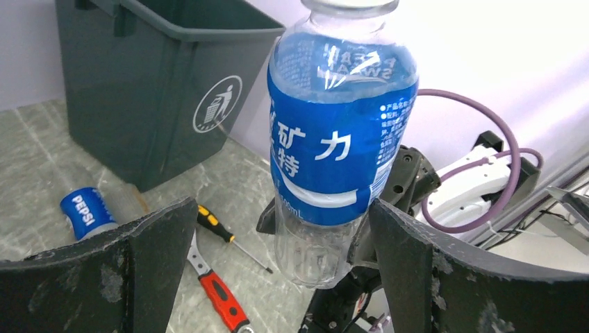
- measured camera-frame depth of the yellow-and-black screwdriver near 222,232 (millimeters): 574
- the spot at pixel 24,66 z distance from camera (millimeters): 573
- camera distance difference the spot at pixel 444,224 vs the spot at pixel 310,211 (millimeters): 337
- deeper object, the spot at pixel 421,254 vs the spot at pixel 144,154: spot at pixel 144,154
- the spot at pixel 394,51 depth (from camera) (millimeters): 97
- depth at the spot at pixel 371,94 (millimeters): 96
